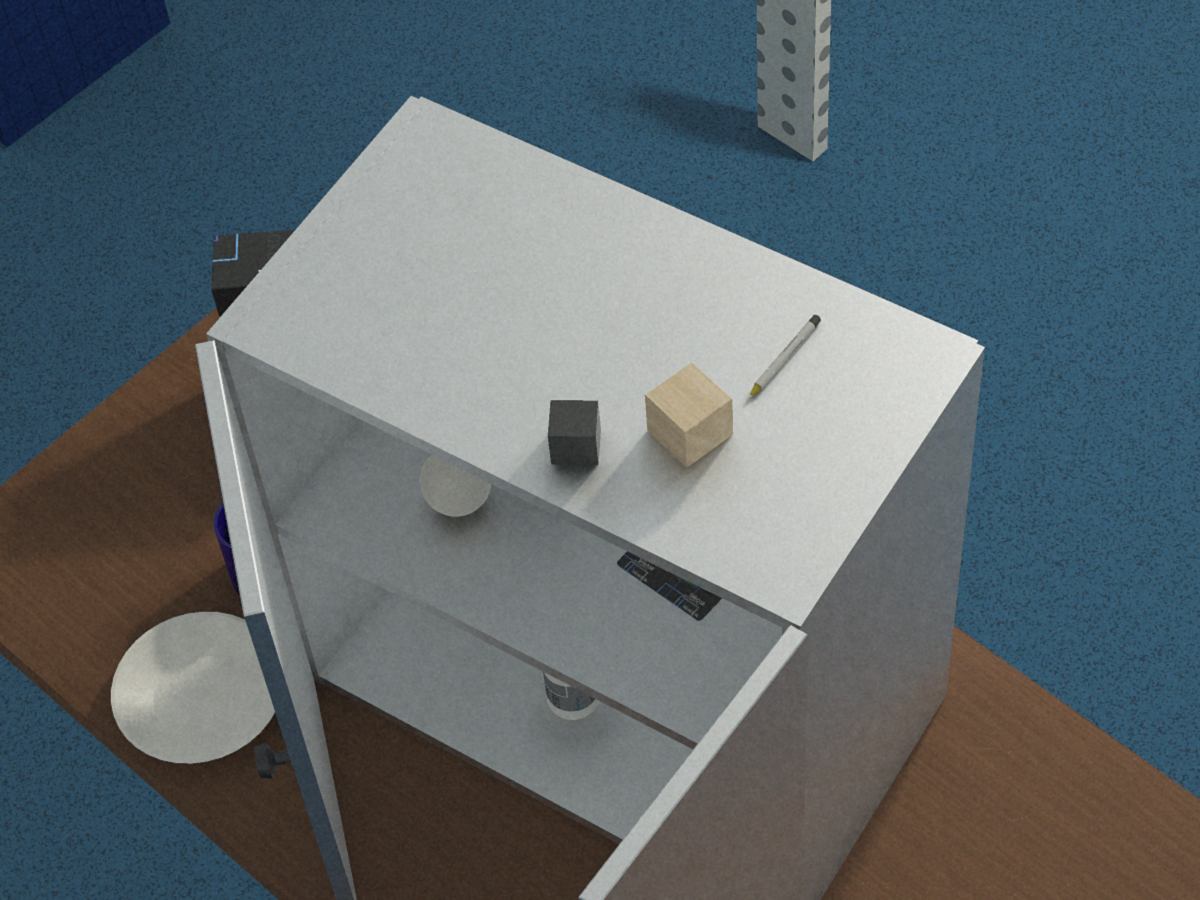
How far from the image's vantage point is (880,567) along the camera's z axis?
184.7 cm

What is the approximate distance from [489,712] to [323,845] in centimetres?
26.2

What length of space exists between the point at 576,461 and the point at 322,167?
214.5cm

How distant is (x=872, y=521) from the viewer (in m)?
1.771

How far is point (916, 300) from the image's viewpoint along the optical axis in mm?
3662

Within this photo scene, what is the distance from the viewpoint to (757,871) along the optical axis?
189.8cm

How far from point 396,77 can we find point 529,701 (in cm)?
189.2

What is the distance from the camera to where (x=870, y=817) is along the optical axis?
86.26 inches

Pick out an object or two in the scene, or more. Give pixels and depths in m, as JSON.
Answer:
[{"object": "plate", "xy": [191, 689], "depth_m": 2.298}, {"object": "ball", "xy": [451, 488], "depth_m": 2.037}]

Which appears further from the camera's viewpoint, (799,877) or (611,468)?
(799,877)

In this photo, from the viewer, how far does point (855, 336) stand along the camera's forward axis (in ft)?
6.086

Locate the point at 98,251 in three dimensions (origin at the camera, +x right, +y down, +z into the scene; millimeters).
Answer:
(-734, -290, 3796)

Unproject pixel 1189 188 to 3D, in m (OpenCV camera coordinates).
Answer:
(0.852, -0.378, 3.751)

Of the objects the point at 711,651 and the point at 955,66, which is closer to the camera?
the point at 711,651

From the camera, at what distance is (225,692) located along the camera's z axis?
7.528 feet

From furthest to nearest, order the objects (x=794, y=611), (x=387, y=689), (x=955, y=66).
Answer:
(x=955, y=66) → (x=387, y=689) → (x=794, y=611)

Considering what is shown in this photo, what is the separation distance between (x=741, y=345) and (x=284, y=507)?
1.444 feet

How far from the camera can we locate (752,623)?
79.05 inches
